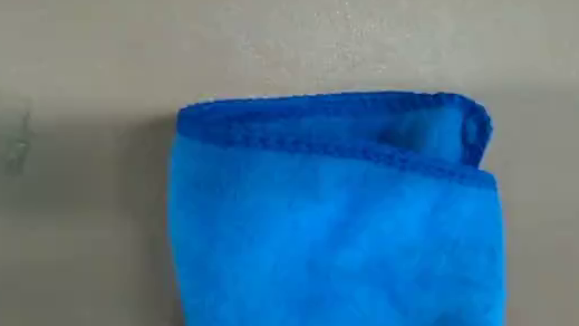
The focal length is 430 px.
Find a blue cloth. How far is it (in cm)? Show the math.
Pixel: (337, 221)
Endpoints: (182, 297), (503, 285)
Size in pixels = √((503 − 182)² + (297 − 285)²) = 321 px
Real size ≈ 10.1 cm
Depth = focal length × real size / size in pixels = 430 × 10.1 / 321 = 13.5 cm
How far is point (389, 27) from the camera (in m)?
0.14
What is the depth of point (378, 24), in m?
0.14
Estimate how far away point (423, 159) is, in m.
0.13
